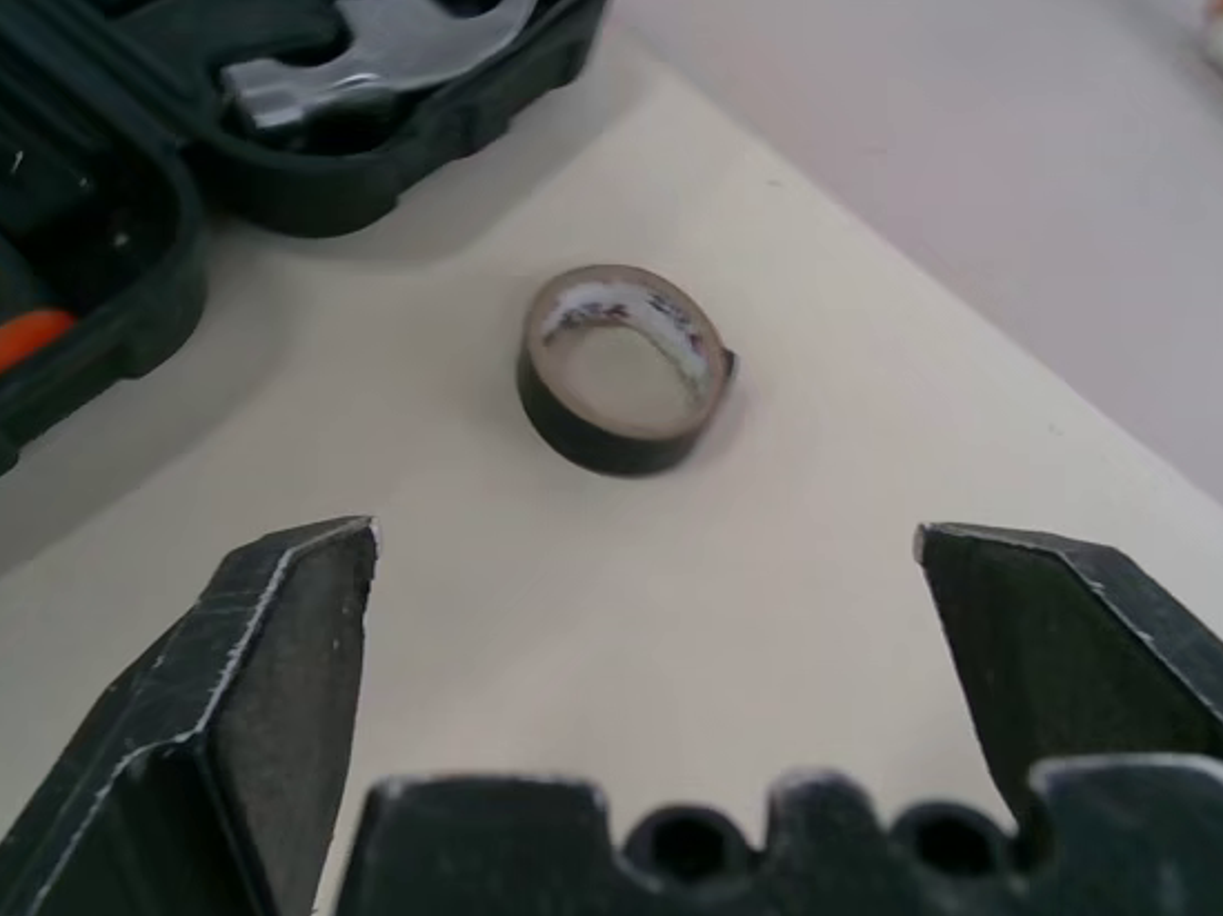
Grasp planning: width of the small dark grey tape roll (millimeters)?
51
